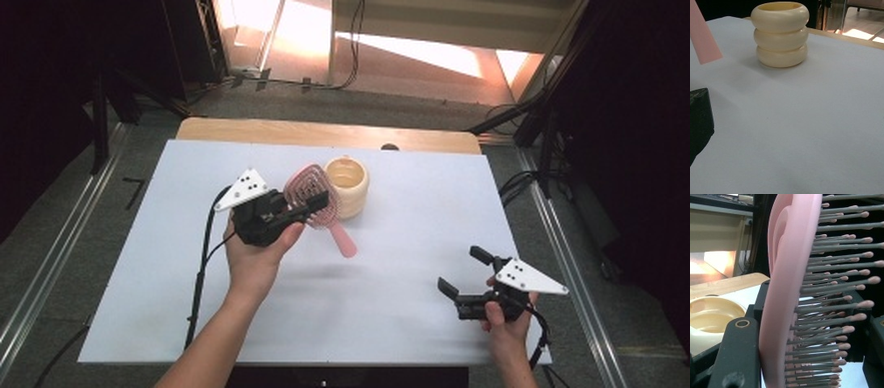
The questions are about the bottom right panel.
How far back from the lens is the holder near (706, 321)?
279 millimeters.
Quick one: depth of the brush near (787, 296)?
59 millimeters.
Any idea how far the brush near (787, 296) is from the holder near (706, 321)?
255 millimeters.
